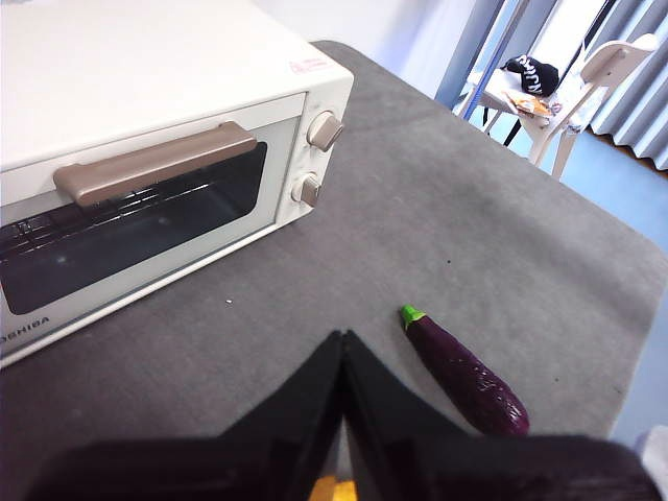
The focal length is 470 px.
Q1. how much further forward from the jaw tips to the oven
(Unit: cm) Number only.
A1. 20.5

Q2. Tell me how far the end effector's fingertips are from the whole eggplant. (Unit: cm) Number only.
A2. 36.6

Q3. What's the lateral misalignment of the oven relative to the jaws in cm?
A3. 12.0 left

Q4. To aim the TCP right at the oven, is that up or down in the image?
A4. up

